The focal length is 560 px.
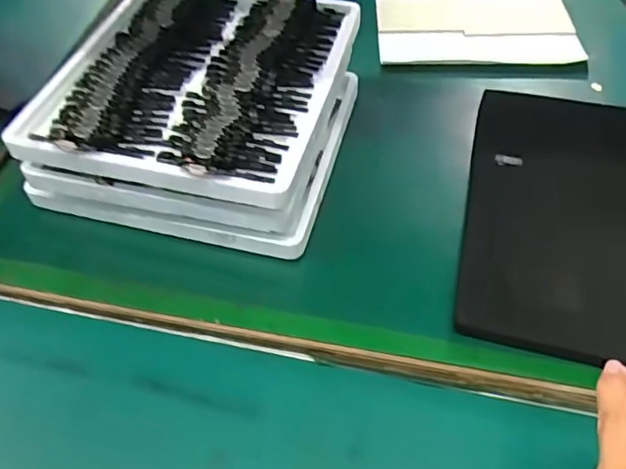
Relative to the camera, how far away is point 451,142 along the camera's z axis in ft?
1.63

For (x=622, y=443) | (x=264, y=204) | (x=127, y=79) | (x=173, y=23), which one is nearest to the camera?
(x=622, y=443)

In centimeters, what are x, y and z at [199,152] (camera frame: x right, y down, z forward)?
(-6.8, -4.8, 33.2)

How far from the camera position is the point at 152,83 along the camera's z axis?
390mm

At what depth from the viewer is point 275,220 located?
1.180 ft

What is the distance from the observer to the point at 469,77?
0.54 meters

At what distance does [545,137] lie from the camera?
0.47 metres

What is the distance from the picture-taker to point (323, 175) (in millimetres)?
422

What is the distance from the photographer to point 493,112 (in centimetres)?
48.9

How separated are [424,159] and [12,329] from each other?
338 millimetres

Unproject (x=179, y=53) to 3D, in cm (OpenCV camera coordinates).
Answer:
(-9.9, -13.4, 41.2)

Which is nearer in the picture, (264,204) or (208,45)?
(264,204)

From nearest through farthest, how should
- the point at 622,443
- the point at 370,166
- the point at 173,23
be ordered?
the point at 622,443 → the point at 173,23 → the point at 370,166

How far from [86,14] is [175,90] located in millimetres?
268

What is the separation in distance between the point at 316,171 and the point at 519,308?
0.17 meters

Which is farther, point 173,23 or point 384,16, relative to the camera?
point 384,16

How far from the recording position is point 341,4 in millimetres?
458

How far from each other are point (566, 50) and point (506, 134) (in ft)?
0.49

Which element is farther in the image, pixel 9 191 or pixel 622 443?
pixel 9 191

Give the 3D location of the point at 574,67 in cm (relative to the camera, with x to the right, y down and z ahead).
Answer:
(24.7, -15.8, 53.7)

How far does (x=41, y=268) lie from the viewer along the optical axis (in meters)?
0.40

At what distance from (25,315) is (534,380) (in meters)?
0.32

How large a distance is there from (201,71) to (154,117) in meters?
0.06
